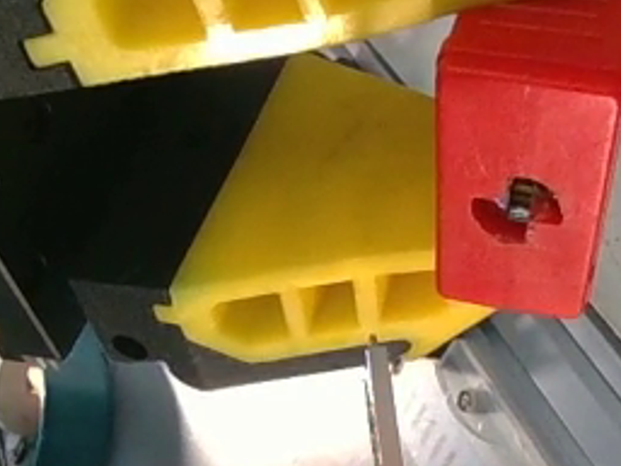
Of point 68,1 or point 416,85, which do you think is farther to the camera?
point 416,85

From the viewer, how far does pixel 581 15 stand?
10.3 cm

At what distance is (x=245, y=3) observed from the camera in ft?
0.352

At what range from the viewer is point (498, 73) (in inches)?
3.88

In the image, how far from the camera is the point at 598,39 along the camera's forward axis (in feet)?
0.328

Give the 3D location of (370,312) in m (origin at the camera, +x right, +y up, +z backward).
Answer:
(0.009, -0.012, -0.141)

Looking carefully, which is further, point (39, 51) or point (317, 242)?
point (317, 242)

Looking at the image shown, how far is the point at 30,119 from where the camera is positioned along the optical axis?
0.452 feet

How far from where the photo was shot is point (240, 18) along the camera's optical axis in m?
0.108

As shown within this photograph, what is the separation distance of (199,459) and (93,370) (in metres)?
0.212

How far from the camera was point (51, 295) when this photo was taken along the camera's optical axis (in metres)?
0.145

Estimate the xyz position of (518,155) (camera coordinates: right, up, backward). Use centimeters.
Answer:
(2.3, 0.9, -10.5)

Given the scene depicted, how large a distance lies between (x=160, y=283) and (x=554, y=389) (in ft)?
0.937

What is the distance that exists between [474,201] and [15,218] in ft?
0.212

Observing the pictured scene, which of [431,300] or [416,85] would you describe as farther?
[416,85]

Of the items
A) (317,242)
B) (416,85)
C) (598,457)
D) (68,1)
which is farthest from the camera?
(416,85)

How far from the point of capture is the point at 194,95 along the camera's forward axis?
16.8cm

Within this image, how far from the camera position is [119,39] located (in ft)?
0.356

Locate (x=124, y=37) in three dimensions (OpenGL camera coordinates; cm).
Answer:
(-2.0, 2.1, -10.9)

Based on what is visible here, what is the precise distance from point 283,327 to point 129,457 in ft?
2.403

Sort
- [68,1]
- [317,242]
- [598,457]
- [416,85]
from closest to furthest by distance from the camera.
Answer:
[68,1], [317,242], [598,457], [416,85]

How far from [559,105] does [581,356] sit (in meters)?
0.299
